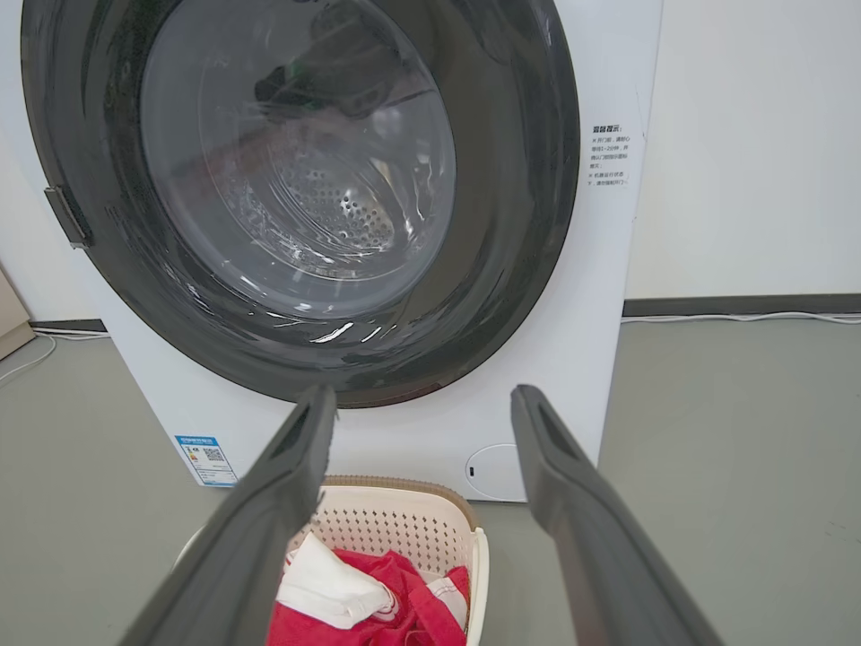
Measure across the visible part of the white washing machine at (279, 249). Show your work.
Physical size: about 53.3 cm
Opposite edges: (82, 249), (628, 249)
Size in pixels = 628 - 82 = 546 px
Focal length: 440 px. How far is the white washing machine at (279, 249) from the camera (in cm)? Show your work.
Depth = focal length * physical size / size in pixels = 440 * 53.3 / 546 = 43.0 cm
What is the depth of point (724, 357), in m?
0.80
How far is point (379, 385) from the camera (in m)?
0.48
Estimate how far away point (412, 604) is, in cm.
45.8
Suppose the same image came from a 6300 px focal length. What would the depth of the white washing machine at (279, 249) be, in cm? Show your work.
Depth = focal length * physical size / size in pixels = 6300 * 53.3 / 546 = 615.0 cm
